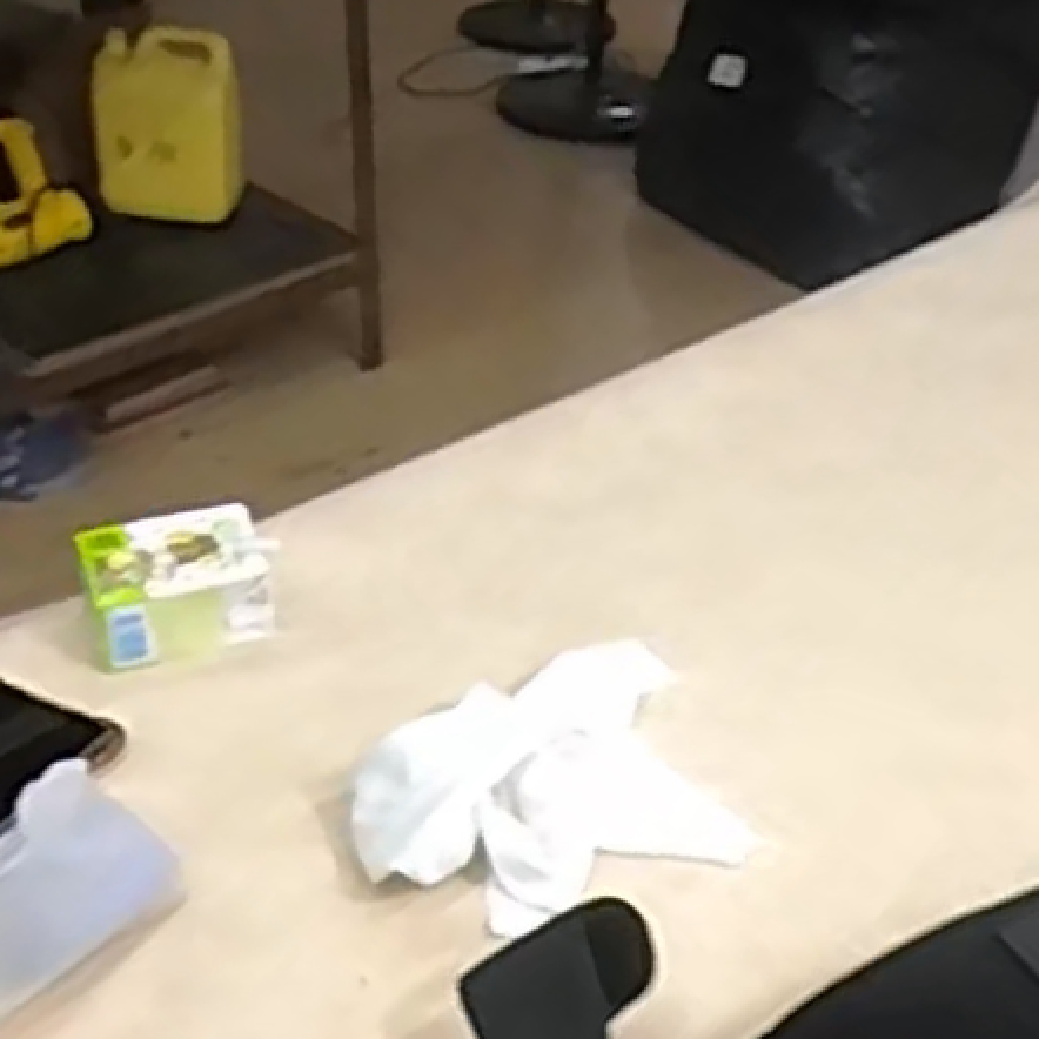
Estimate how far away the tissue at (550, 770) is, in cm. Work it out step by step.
Endpoints: (348, 821), (755, 846)
True span ≈ 15.7 cm
Apparent span = sqrt((755 - 348)^2 + (846 - 821)^2) = 408 px
Focal length ≈ 1560 px
Distance = focal length * true span / apparent span = 1560 * 15.7 / 408 = 60.0 cm
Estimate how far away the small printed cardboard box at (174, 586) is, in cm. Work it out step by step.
Endpoints: (82, 582), (276, 546)
True span ≈ 8.7 cm
Apparent span = sqrt((276 - 82)^2 + (582 - 546)^2) = 197 px
Distance = focal length * true span / apparent span = 1560 * 8.7 / 197 = 68.9 cm
